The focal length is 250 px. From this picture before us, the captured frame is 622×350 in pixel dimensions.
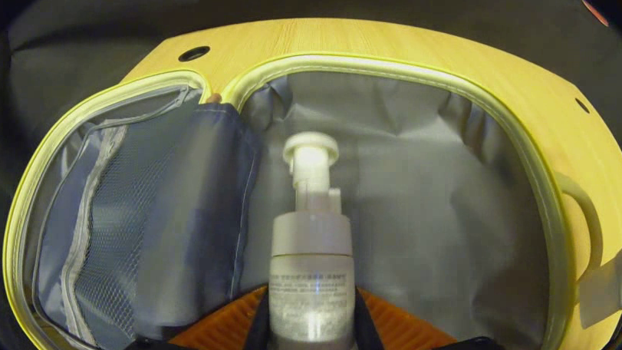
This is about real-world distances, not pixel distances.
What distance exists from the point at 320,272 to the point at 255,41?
0.40m

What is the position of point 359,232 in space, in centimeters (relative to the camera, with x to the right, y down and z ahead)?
(3.5, 4.7, 16.8)

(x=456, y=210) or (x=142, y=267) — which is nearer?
(x=142, y=267)

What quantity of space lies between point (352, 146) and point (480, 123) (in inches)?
4.95

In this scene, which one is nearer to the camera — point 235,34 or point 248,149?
point 248,149

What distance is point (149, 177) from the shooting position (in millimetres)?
161

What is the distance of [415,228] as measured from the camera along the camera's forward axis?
0.17 metres

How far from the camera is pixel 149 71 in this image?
0.33m

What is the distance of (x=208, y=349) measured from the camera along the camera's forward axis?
6.5 cm

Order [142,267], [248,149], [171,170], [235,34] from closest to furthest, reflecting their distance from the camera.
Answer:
[142,267], [171,170], [248,149], [235,34]

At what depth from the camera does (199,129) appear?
142 mm

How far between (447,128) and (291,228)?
0.18 meters

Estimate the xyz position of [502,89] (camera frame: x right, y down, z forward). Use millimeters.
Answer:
(305, -164, 281)

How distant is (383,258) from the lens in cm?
15.6

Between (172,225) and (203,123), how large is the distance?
3.00 inches

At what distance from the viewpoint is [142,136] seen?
0.19 m

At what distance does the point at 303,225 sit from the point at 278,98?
0.444 feet

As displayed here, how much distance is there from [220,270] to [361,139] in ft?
0.54

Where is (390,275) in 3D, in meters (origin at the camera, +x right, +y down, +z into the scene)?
(0.055, 0.078, 0.149)

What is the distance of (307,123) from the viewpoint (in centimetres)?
21.8

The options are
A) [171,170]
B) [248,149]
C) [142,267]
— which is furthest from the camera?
[248,149]

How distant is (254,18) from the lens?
392mm
